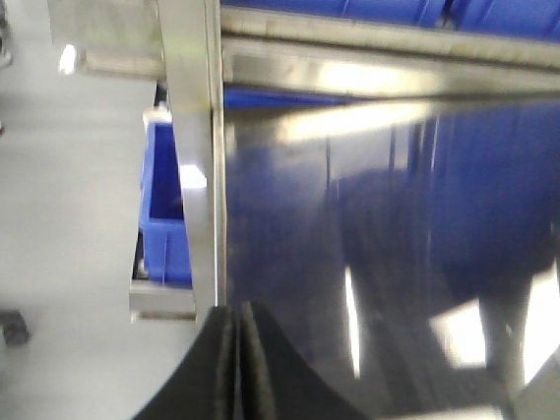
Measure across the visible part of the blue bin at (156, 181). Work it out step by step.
Physical size ≈ 33.0 cm
Endpoints: (149, 125), (169, 281)
Apparent size = √((169 - 149)² + (281 - 125)²) = 157 px
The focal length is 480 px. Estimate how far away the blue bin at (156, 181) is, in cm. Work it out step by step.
Distance from the camera = focal length · physical size / apparent size = 480 · 33.0 / 157 = 100.9 cm
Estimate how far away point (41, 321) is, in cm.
126.3
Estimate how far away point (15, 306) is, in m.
1.29
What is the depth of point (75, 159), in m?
1.74
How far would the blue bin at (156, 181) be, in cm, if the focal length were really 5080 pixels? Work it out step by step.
Distance from the camera = focal length · physical size / apparent size = 5080 · 33.0 / 157 = 1067.8 cm
